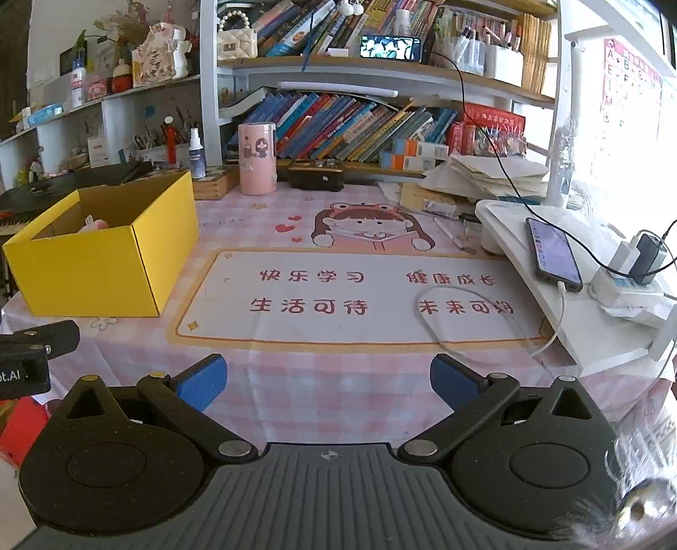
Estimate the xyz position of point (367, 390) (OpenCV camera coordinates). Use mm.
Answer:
(39, 107, 298)

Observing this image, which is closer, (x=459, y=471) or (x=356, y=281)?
(x=459, y=471)

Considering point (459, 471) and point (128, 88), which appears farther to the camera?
point (128, 88)

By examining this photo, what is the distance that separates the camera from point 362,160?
2.726 ft

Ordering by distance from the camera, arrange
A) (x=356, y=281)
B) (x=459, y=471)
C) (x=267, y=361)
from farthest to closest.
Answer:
(x=356, y=281), (x=267, y=361), (x=459, y=471)

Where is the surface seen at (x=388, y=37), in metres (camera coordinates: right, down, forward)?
(0.152, -0.604, 0.598)

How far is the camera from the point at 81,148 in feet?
3.038

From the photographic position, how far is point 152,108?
36.52 inches

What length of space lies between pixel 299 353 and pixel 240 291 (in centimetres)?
12.9

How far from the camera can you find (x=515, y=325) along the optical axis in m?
0.341

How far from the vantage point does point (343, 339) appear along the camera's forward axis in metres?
0.324

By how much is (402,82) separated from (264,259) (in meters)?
0.709

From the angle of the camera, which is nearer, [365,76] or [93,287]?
[93,287]

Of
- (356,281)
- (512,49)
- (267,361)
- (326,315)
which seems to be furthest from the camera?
(512,49)

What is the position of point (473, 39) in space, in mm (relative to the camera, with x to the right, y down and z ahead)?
(354, -587, 536)

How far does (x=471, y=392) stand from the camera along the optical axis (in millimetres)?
87

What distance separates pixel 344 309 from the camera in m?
0.365

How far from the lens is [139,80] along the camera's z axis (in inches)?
24.36

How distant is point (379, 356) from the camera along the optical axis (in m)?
0.306

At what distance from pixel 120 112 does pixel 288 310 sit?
996 millimetres

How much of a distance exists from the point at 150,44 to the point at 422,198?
2.711ft

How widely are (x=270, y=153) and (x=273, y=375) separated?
522 millimetres

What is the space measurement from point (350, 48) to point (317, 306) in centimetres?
69.9
